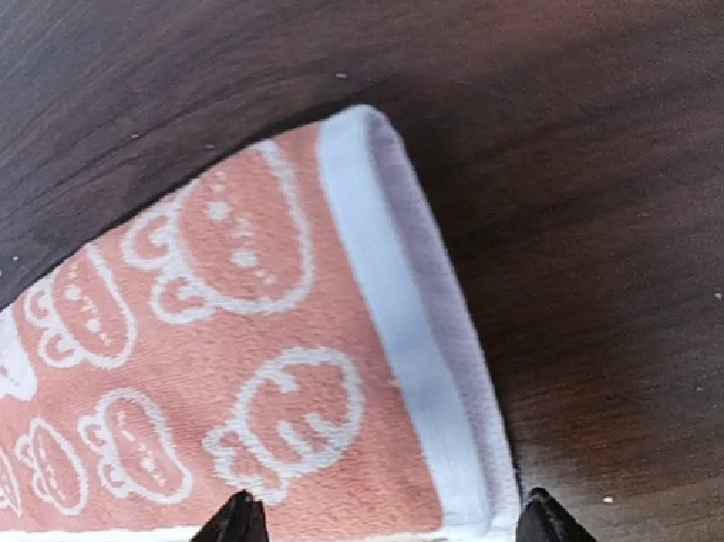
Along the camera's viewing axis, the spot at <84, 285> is 6.0 in out.
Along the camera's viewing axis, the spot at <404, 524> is 4.6 in out.
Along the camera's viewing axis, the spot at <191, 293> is 5.2 in out.
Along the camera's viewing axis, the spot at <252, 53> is 5.3 in out.
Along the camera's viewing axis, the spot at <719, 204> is 3.8 in out.
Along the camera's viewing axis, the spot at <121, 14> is 6.0 in out.
